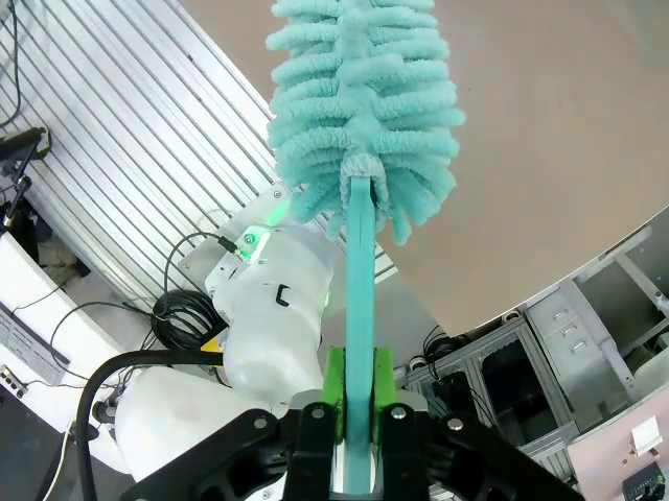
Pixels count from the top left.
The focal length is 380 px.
<question>Tell me if point (320,293) is beyond 0.3 metres from the camera. Answer in JSON.</question>
<answer>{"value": true}</answer>
<question>How far apart are point (320,293) and point (609,31) in real space, point to point (m)? Answer in JSON.</question>
<answer>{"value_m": 0.457}</answer>
<question>Please compute the straight-line distance between point (6,157) and point (378,176). Use m. Answer in JSON.</question>
<answer>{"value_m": 0.471}</answer>
